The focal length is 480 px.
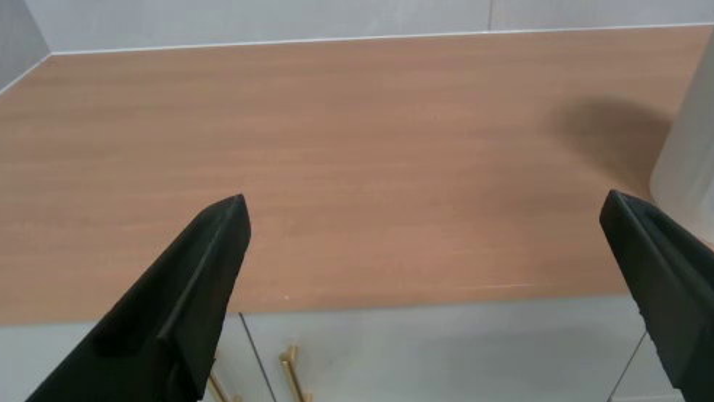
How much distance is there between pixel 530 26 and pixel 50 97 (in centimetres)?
81.1

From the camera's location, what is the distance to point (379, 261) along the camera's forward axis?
0.43 metres

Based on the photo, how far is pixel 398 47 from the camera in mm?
837

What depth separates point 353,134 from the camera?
613 millimetres

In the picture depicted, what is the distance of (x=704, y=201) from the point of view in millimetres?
399

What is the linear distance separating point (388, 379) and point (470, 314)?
14.6cm

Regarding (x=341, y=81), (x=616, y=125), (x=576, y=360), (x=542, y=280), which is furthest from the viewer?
(x=341, y=81)

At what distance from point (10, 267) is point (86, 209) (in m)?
0.09

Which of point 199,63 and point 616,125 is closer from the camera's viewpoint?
point 616,125

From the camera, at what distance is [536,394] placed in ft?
1.80

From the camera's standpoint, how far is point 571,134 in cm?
58.7

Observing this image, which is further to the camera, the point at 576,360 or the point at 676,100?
the point at 676,100

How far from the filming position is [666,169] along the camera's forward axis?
440 mm

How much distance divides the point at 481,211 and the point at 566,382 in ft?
0.81

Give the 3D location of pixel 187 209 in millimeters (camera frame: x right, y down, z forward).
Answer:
(-179, 10, 516)

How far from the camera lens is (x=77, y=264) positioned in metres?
0.46

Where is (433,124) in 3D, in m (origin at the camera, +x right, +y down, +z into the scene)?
(0.102, -0.101, 0.622)

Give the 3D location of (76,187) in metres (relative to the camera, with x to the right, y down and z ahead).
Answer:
(-0.322, -0.014, 0.563)

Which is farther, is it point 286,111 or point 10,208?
point 286,111

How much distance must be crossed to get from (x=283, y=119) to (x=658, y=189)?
0.46 m

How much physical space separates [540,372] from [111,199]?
52.2 centimetres

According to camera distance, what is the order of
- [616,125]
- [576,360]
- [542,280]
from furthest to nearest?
[616,125], [576,360], [542,280]

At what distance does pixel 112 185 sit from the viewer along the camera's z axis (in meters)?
0.56
